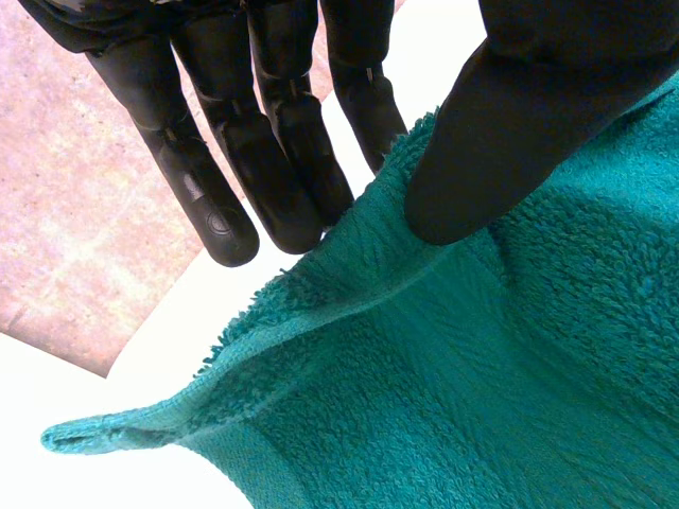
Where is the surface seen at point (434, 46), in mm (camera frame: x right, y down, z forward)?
(96, -217, 423)

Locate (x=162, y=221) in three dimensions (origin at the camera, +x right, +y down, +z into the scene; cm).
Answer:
(-25.2, -5.2, 58.8)

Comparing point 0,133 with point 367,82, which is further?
point 0,133

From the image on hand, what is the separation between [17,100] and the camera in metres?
0.487

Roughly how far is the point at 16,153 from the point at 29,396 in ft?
0.954

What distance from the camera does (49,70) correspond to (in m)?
0.491

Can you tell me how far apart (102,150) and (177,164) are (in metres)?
0.500

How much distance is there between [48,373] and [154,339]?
14.9cm

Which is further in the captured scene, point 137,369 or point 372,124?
point 137,369

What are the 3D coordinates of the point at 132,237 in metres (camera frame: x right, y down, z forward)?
(-0.291, -0.029, 0.579)

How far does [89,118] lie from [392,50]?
391 mm

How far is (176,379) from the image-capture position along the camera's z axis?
39.4cm

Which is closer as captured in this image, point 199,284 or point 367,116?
point 367,116

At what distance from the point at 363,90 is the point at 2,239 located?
574 millimetres

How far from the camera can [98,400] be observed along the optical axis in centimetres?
54.7

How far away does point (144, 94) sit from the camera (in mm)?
113

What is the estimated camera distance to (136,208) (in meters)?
0.570

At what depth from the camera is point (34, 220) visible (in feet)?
1.731

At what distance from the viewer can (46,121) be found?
0.504 meters

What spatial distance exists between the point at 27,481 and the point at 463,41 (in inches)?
22.70

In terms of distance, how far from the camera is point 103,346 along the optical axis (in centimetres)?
60.4
